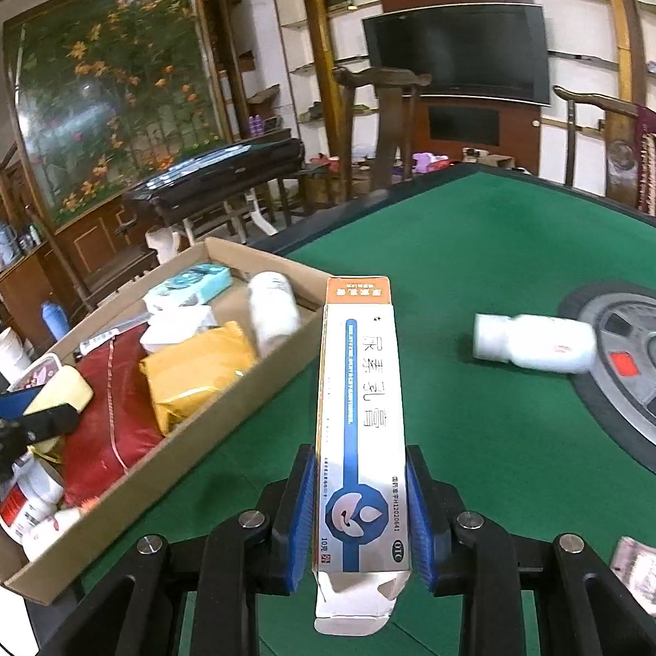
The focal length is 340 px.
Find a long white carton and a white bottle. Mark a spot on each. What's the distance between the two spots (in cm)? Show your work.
Long white carton: at (362, 552), depth: about 9.0 cm
White bottle: at (532, 341), depth: about 18.7 cm
Gap across the image: about 12.6 cm
Depth gap = 18.7 - 9.0 = 9.7 cm
Total distance = sqrt(gap across the image^2 + depth gap^2) = sqrt(12.6^2 + 9.7^2) = 15.9 cm
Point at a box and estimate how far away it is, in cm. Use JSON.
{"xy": [153, 474], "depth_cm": 14.4}
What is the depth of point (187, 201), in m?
1.267
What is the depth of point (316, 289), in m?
0.246
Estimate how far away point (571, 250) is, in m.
0.319
